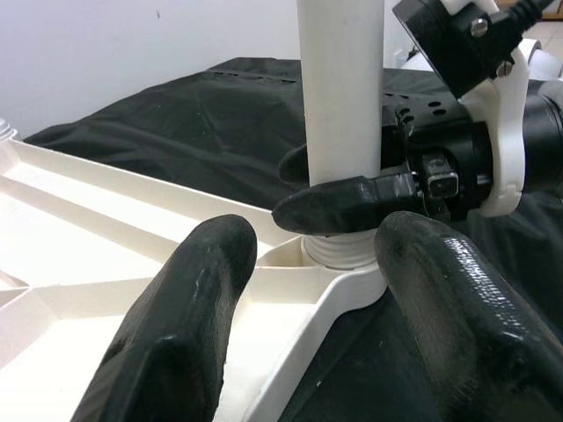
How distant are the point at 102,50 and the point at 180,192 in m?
0.423

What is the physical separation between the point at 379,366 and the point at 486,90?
0.477 feet

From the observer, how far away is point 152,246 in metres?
0.249

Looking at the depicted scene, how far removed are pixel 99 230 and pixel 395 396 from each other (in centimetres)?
23.9

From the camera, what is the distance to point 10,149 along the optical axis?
404 millimetres

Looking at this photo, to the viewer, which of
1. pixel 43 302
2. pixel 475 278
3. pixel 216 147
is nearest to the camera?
pixel 475 278

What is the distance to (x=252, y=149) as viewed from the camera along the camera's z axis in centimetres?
41.0

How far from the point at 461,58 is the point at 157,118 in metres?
0.461

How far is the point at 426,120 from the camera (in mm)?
171

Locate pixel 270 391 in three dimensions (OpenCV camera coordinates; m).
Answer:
(-0.006, 0.078, 0.152)

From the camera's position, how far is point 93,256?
0.258 m

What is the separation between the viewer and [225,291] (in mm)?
75

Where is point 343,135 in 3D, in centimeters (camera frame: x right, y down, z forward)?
(2.8, -3.5, 16.6)

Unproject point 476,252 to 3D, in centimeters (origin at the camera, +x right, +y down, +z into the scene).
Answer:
(3.8, 0.8, 7.0)

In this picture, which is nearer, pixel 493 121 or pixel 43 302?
pixel 493 121

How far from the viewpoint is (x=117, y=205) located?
1.037 feet

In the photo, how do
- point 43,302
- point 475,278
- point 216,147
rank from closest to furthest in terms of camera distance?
point 475,278, point 43,302, point 216,147

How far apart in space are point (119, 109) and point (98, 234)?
0.342 metres

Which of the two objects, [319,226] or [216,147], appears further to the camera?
[216,147]

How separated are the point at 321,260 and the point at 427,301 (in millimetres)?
131

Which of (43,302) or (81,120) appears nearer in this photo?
(43,302)

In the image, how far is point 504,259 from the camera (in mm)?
255

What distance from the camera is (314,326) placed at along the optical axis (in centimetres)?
18.2
